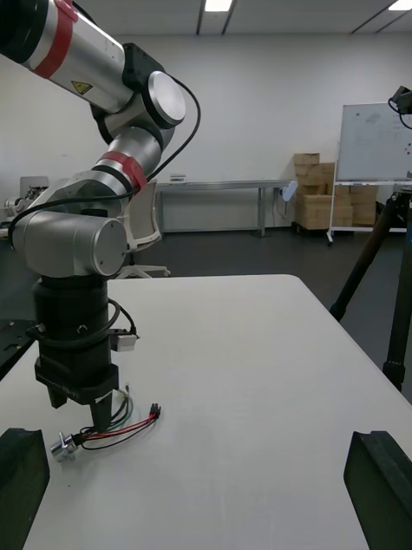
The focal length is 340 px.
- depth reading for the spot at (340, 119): 525 centimetres
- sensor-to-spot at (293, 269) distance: 385 centimetres
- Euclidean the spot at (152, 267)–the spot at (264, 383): 287 centimetres
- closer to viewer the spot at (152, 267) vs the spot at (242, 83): the spot at (152, 267)
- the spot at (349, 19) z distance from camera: 460 centimetres
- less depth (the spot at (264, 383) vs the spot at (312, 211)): the spot at (264, 383)
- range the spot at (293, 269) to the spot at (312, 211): 151 centimetres
